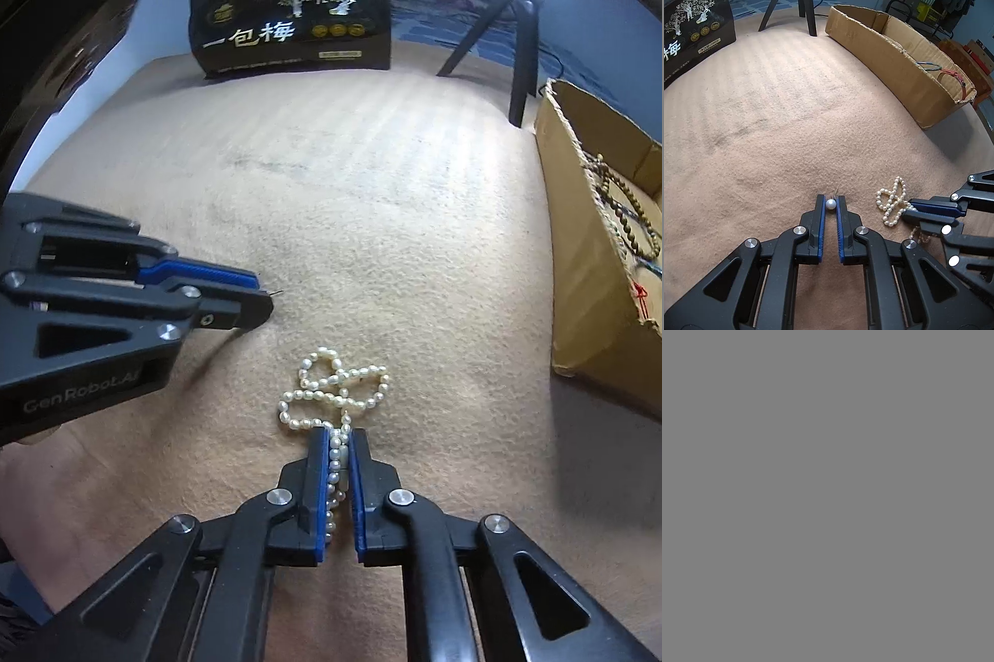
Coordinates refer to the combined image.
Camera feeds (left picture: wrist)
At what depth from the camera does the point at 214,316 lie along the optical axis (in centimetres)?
11.2

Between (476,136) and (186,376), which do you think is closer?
(186,376)

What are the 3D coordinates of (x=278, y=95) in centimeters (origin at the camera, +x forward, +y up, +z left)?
(24.2, 23.4, 5.1)

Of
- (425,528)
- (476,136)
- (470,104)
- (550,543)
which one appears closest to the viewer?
(425,528)

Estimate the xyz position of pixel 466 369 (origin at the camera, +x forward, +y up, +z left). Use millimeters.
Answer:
(127, -16, -59)

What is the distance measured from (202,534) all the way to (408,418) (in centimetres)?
8.9

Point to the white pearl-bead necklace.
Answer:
(336, 393)

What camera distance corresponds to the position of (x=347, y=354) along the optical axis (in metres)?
0.134

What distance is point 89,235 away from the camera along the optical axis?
8.9cm

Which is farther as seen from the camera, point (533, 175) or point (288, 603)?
point (533, 175)

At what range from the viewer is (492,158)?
7.21 inches

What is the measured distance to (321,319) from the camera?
0.465 feet

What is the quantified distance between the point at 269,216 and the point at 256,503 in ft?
0.487

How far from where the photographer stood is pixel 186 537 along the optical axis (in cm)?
5.7

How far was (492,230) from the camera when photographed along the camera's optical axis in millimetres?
155

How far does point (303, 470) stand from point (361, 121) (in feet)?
0.800

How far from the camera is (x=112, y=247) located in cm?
9.9

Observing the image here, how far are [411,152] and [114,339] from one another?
207 millimetres

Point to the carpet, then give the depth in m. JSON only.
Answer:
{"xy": [381, 229], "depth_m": 0.159}
